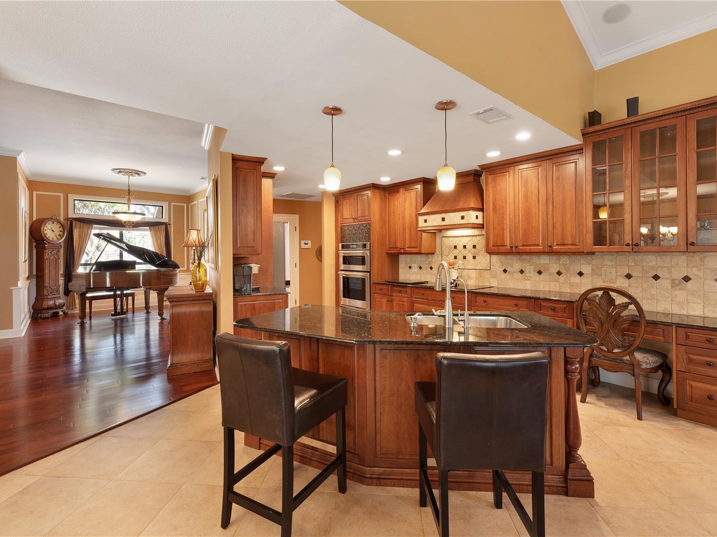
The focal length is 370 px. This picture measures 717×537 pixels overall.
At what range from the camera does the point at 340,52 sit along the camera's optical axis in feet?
6.71

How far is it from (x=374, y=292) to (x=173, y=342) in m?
2.92

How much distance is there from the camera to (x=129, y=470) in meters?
2.30

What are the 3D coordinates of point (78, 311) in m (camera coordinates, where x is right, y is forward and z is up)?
(-5.82, 7.91, -0.89)

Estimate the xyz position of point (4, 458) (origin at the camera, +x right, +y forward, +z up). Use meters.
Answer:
(-2.24, 2.42, -1.21)

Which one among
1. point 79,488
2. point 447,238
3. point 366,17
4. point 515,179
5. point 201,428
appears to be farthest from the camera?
point 447,238

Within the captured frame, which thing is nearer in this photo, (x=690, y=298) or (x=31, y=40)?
(x=31, y=40)

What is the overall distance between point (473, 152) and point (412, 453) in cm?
311

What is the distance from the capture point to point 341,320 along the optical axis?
8.07 feet

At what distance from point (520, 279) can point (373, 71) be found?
11.0 feet

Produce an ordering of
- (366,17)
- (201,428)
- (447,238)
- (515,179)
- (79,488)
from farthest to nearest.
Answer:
(447,238), (515,179), (201,428), (79,488), (366,17)

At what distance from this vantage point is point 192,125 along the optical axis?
445 cm

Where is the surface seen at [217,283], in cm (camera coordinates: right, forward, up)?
(-161, 430, -17)

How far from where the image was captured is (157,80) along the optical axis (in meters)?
2.44

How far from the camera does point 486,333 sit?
6.59ft

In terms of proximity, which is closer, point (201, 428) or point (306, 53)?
point (306, 53)

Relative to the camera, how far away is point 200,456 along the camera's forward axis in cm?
245

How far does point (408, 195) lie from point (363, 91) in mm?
3175

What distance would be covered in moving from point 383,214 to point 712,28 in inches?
162

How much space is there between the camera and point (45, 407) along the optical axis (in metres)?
3.20

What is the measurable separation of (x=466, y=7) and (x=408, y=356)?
2.13 meters

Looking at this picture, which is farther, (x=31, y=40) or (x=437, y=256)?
(x=437, y=256)

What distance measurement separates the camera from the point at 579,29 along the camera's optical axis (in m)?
3.42
